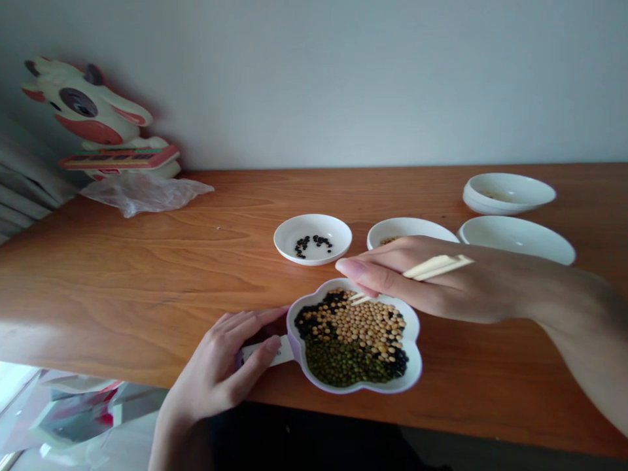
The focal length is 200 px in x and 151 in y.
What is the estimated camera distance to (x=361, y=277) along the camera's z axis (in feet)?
0.466

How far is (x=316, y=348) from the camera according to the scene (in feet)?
0.746

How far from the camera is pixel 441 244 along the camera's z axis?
0.154 meters

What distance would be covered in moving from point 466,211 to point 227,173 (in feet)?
1.938

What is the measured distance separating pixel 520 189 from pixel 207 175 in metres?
0.704

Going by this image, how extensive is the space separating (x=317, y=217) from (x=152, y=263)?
1.024ft

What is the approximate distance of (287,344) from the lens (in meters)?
0.213

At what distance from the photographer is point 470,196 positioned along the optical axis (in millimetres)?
390

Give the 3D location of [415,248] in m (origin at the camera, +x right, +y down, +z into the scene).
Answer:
(0.070, 0.012, 0.148)

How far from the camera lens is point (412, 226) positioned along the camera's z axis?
309 millimetres

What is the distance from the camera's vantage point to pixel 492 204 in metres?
0.381

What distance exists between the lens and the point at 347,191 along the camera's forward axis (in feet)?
1.559

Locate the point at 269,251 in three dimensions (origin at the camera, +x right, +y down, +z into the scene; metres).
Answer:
(-0.080, 0.039, 0.354)

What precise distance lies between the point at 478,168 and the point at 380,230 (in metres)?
0.421

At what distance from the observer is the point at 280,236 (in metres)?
0.319

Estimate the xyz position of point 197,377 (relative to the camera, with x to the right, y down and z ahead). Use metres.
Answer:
(-0.108, 0.174, 0.178)

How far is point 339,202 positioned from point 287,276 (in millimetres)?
241

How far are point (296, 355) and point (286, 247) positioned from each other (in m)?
0.187
